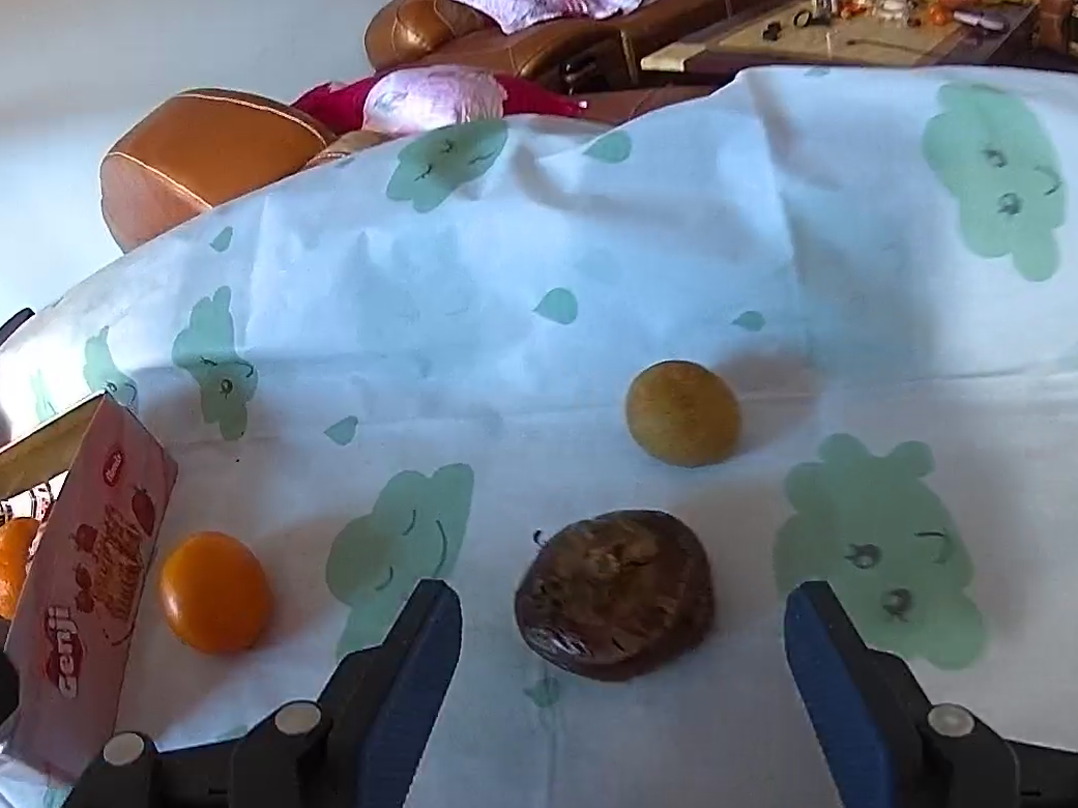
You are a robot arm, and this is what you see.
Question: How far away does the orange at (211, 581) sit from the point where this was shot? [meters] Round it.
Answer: 0.15

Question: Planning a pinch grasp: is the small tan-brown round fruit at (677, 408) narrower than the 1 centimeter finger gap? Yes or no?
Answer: No

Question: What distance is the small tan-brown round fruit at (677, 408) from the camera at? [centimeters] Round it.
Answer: 16

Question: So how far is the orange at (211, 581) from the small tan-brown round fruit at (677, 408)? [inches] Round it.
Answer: 5

